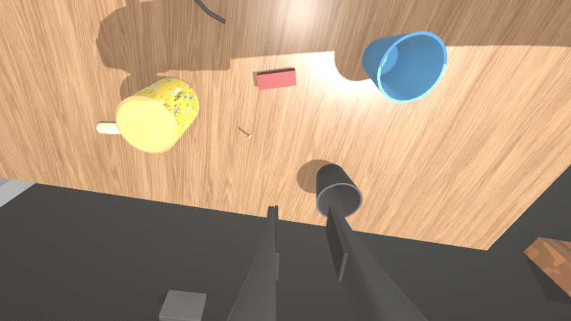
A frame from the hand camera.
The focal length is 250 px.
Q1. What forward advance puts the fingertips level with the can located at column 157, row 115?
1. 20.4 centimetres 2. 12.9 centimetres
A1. 1

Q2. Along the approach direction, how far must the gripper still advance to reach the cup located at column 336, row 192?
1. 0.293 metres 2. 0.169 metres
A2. 1

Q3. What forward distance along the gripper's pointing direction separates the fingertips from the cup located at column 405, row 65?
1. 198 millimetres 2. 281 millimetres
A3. 2

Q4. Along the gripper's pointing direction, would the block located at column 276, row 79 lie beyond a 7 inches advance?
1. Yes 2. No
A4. 1

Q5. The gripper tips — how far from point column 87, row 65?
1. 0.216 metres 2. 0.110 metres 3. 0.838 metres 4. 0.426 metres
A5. 4

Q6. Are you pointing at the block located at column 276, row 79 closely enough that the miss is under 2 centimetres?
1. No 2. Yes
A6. 2

